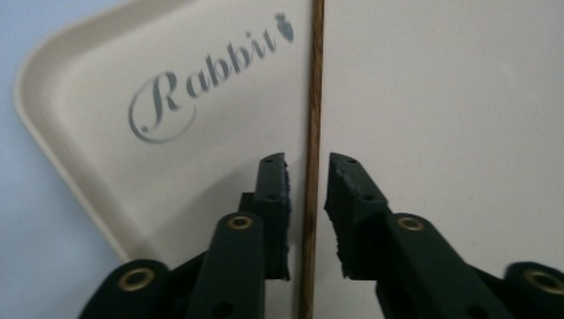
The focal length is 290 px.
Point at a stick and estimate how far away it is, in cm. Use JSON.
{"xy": [315, 68], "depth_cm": 15.5}
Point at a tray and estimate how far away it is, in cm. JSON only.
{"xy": [161, 89], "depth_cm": 13.9}
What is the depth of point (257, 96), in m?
0.145
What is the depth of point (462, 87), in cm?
16.7
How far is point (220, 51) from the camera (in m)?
0.152
